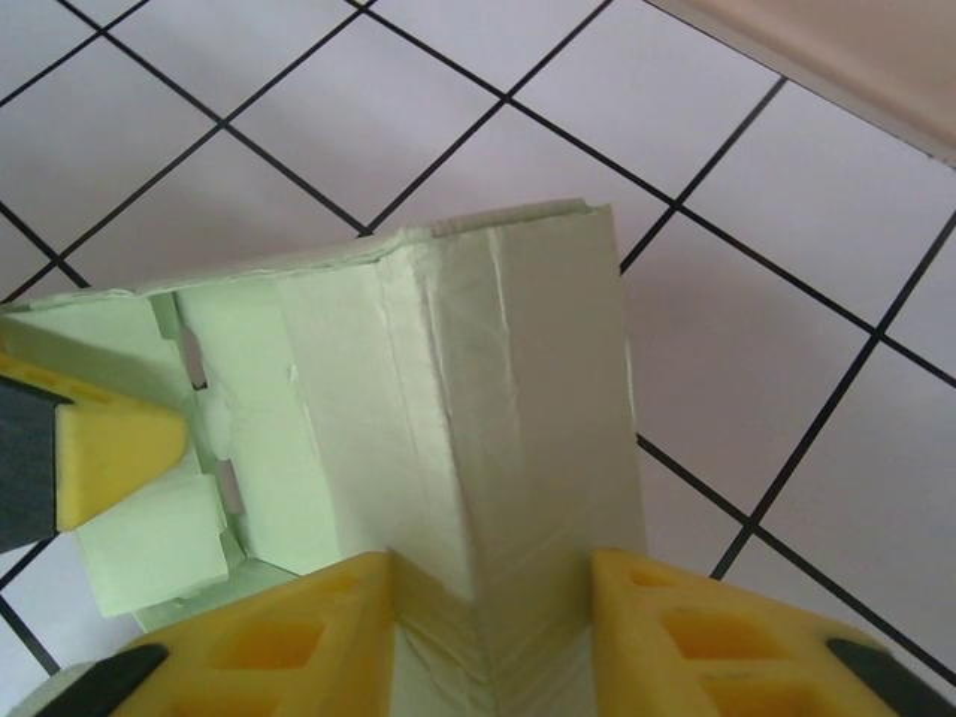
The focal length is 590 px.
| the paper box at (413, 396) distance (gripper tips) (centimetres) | 3.5 |
